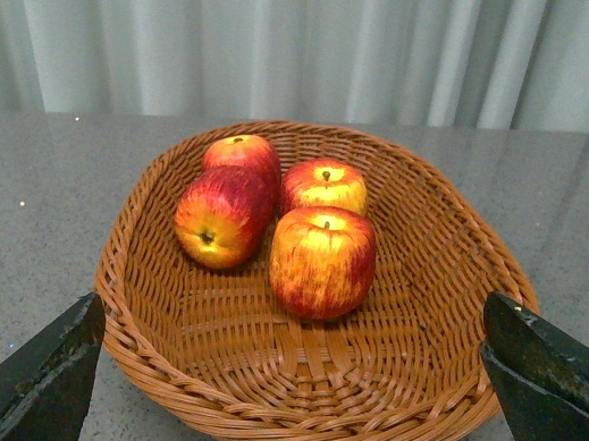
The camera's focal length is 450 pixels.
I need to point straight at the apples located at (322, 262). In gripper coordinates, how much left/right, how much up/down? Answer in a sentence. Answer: The in-plane displacement from the gripper axis to the apples located at (322, 262) amounts to 3.5 cm right and 8.7 cm down.
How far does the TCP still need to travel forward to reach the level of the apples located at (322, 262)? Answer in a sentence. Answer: The remaining forward travel before the fingers are even with the apples located at (322, 262) is 12.8 cm.
